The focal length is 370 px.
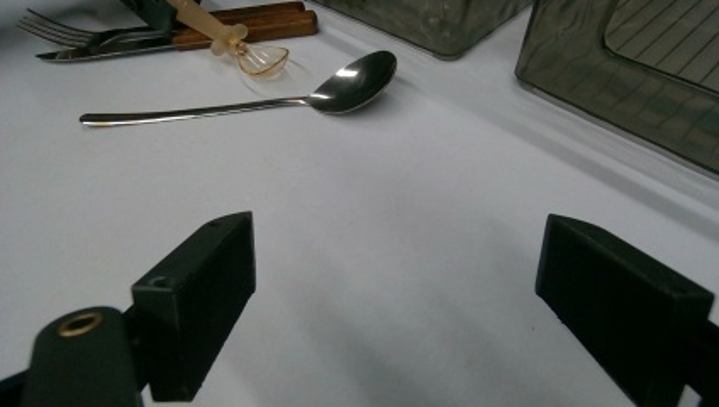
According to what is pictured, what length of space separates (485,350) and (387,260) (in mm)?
45

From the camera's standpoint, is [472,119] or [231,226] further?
[472,119]

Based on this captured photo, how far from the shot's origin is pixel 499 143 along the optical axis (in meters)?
0.170

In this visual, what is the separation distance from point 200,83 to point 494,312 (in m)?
0.207

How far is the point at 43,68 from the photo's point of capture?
0.852 ft

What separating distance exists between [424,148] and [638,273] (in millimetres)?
115

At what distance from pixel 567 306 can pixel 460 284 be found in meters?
0.049

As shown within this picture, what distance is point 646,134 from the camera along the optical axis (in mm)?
159

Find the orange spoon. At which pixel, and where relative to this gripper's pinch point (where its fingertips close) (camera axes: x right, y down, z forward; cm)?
(246, 46), offset (-8.1, -10.7, 12.4)

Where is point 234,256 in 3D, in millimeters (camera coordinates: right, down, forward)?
(-25, 11, 74)

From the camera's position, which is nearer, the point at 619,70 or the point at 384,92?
the point at 619,70

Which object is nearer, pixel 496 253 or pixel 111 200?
pixel 496 253

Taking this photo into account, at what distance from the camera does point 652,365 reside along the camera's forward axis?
63 mm

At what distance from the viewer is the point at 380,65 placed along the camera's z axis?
7.22 inches

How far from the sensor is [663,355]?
6.2cm

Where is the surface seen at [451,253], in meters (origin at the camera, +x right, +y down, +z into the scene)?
(0.035, 0.019, 0.139)

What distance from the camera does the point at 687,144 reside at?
0.490 feet

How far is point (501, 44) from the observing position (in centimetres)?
21.5
